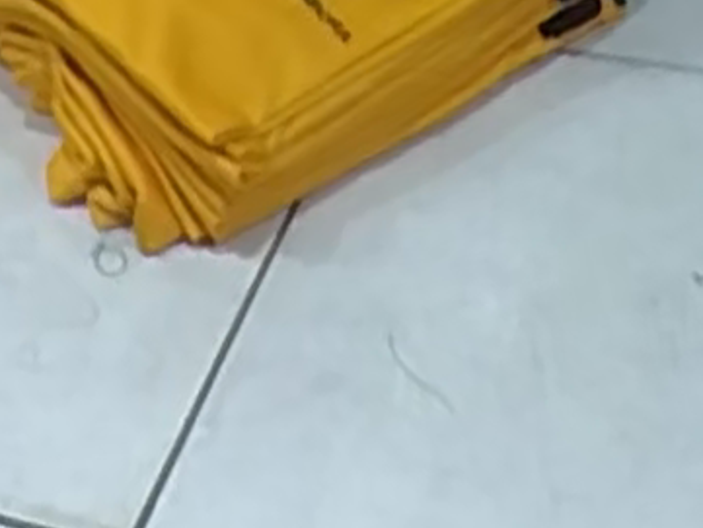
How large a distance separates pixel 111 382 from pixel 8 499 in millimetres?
78

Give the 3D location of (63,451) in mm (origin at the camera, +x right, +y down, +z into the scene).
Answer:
(-128, 83, 614)

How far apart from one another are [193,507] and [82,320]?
13.3 cm

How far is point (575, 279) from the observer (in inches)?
27.33

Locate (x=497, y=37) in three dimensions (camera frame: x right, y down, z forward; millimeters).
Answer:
(81, -126, 776)

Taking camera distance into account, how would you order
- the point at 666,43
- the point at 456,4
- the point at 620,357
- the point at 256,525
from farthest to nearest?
the point at 666,43
the point at 456,4
the point at 620,357
the point at 256,525

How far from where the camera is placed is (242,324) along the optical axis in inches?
26.57

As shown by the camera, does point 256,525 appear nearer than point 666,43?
Yes

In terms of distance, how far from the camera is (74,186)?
0.73m

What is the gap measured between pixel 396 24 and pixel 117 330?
218 mm

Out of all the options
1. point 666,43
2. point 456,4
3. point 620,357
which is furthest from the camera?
point 666,43

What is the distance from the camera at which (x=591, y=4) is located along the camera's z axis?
830 millimetres

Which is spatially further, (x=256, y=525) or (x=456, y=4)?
(x=456, y=4)

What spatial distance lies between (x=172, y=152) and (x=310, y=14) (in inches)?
4.34

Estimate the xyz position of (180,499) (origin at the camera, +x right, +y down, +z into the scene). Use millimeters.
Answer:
(-74, 101, 597)

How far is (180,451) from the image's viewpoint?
0.61 meters

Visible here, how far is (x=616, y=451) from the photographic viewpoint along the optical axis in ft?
2.05

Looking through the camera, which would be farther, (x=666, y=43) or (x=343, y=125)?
(x=666, y=43)

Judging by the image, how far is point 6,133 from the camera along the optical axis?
2.558 ft

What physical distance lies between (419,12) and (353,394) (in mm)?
212

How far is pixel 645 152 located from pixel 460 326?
0.504 ft

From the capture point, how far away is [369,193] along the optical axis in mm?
742

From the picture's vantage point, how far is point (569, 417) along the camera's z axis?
2.108ft
